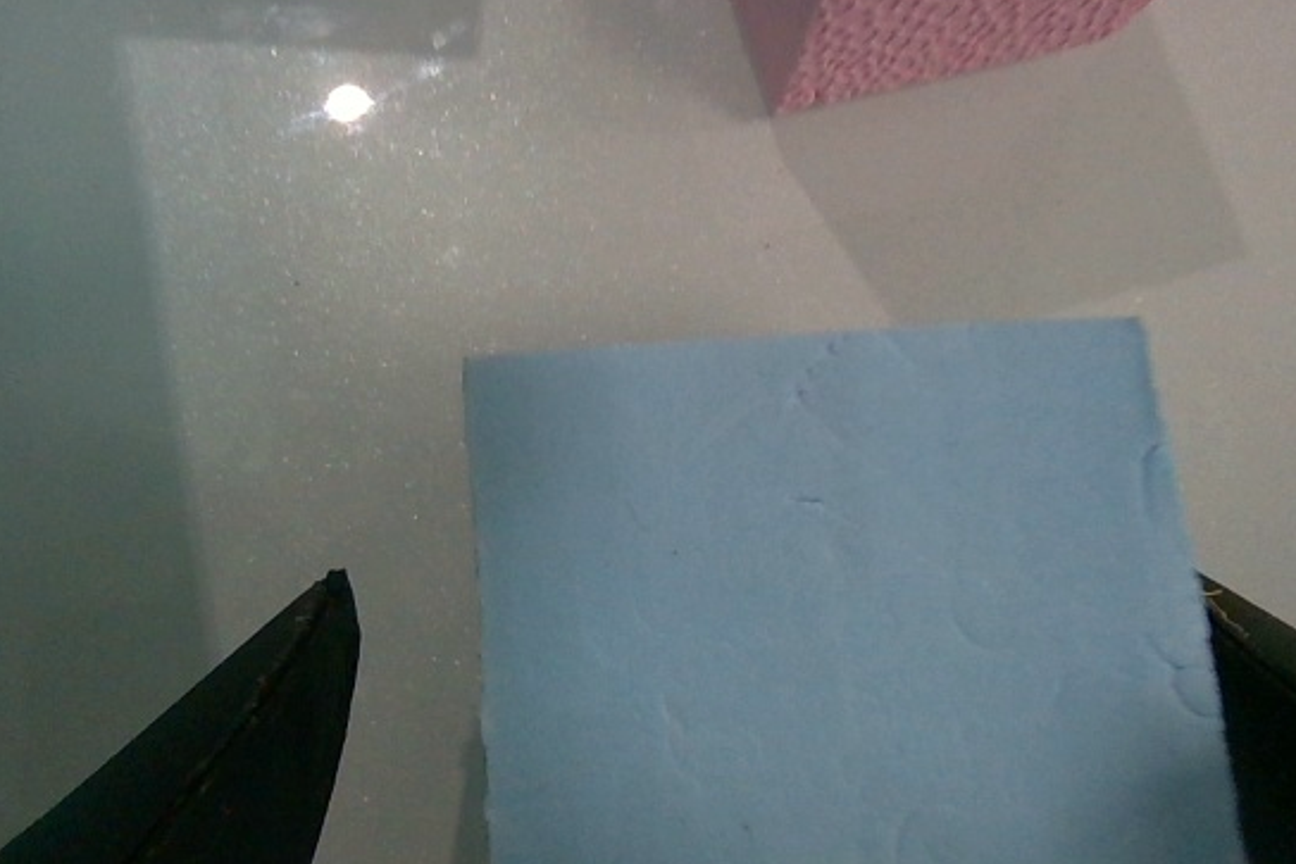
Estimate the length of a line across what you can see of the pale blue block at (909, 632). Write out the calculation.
Actual size ≈ 5.7 cm
Opposite edges: (483, 654), (1206, 617)
Size in pixels = √((1206 − 483)² + (654 − 617)²) = 724 px
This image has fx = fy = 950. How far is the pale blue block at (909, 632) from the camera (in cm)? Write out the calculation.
Depth = focal length × actual size ÷ size in pixels = 950 × 5.7 ÷ 724 = 7.5 cm
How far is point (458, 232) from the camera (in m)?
0.144
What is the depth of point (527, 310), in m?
0.142
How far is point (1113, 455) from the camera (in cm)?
7.7
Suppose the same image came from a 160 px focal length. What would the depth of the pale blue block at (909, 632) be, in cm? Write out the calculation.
Depth = focal length × actual size ÷ size in pixels = 160 × 5.7 ÷ 724 = 1.3 cm
